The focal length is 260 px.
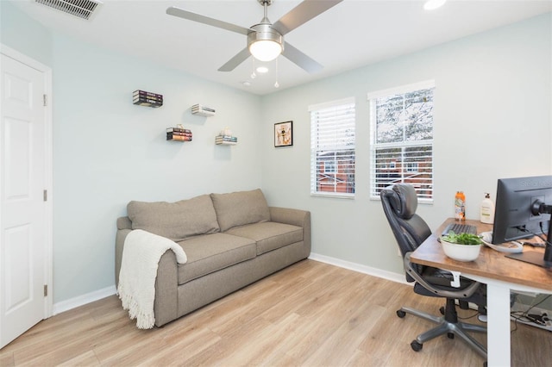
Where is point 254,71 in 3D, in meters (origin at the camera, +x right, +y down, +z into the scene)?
(-0.28, -1.41, 3.24)

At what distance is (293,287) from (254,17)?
8.63ft

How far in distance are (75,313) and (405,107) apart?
389 centimetres

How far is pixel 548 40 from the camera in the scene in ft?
6.93

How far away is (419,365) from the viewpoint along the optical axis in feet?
5.40

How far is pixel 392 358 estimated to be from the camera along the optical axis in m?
1.71

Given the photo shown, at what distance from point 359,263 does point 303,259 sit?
78cm

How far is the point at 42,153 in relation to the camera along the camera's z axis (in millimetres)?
2172

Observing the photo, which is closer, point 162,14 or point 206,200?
point 162,14

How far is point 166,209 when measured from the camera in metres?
2.80

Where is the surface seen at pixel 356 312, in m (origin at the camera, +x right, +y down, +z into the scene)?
(0.72, 1.15, 2.29)

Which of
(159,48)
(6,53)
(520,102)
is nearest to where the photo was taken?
(6,53)

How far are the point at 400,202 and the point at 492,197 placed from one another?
3.81ft

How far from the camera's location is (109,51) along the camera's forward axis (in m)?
2.64

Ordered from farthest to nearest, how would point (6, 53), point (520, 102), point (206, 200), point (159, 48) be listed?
point (206, 200) → point (159, 48) → point (520, 102) → point (6, 53)

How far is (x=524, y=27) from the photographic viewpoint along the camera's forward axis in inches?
86.7

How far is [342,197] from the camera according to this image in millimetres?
3369

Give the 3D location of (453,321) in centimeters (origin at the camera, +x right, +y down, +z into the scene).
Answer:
(130, 102, 188)

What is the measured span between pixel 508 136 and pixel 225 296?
3.06 m

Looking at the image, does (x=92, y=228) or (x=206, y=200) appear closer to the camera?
(x=92, y=228)

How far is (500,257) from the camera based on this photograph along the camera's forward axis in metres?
1.39

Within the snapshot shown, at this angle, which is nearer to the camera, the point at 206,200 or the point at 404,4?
the point at 404,4

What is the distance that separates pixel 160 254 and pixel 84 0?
6.44ft
